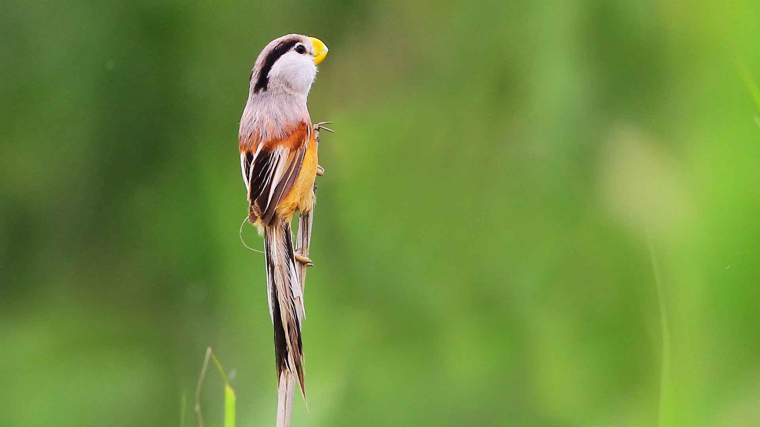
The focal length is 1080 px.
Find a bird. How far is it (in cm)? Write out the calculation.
Position in the image: (281, 179)
Opposite edges: (281, 36), (303, 395)
Size in the image = sqrt((303 - 281)**2 + (395 - 36)**2) = 360 px
Real size ~ 17.8 cm
Depth = focal length * real size / size in the image = 1080 * 17.8 / 360 = 53.4 cm
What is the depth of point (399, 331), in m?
0.719
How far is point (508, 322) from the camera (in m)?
0.714
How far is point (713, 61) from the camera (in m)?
0.701
